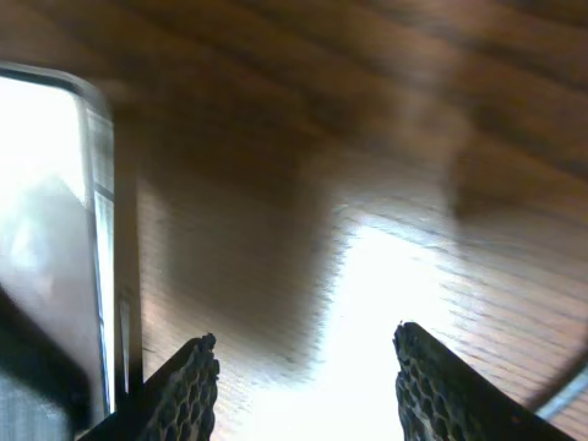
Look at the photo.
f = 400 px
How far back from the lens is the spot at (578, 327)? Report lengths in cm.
Depth: 11 centimetres.
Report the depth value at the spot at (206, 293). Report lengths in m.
Roughly 0.16 metres.
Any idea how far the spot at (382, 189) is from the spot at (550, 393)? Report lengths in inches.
My estimate is 3 inches.
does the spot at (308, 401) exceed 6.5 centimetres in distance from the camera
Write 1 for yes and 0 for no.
1
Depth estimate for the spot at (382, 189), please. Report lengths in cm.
12 centimetres or so.
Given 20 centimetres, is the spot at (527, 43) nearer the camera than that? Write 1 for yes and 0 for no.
1
